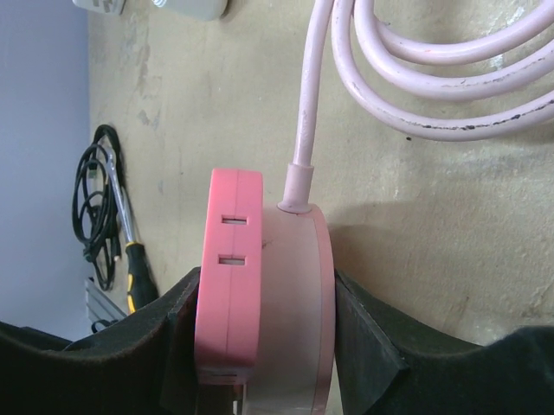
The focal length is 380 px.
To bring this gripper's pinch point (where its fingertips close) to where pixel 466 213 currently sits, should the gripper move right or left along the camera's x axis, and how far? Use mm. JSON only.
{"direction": "right", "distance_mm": 76}

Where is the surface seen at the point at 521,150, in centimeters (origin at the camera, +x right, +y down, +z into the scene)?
(8.5, -2.0, 13.0)

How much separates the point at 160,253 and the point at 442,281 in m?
0.318

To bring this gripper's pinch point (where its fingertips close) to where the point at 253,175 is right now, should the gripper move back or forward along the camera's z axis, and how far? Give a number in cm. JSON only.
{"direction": "back", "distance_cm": 2.9}

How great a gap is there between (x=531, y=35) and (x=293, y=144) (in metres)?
0.131

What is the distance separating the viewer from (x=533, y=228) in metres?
0.128

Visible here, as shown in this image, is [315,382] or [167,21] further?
[167,21]

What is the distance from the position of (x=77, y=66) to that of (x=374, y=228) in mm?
679

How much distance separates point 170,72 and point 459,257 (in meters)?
0.321

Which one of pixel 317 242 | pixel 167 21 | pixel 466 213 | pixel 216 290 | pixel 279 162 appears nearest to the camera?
pixel 216 290

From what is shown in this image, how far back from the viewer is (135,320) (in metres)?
0.092

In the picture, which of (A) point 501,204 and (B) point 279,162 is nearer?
(A) point 501,204

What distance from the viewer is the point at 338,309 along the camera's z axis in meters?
0.125

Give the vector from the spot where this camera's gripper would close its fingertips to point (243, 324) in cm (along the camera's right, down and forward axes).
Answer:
(-0.6, 0.1, -5.4)

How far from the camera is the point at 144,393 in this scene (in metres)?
0.075

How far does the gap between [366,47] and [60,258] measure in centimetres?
69.6

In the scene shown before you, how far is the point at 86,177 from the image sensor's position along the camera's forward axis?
0.624m

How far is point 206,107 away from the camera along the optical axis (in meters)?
0.311

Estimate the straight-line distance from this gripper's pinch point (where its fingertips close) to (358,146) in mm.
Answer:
82

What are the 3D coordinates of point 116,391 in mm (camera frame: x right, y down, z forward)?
(-27, 31, 62)

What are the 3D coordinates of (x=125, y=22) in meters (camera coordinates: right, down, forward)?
(-0.194, -0.236, 0.478)

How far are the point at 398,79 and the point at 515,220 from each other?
6.5 centimetres

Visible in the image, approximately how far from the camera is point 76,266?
2.245ft

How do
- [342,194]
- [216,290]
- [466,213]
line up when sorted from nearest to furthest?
[216,290] → [466,213] → [342,194]

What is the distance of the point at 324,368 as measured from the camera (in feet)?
0.360

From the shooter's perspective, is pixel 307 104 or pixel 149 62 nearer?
pixel 307 104

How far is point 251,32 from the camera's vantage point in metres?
0.256
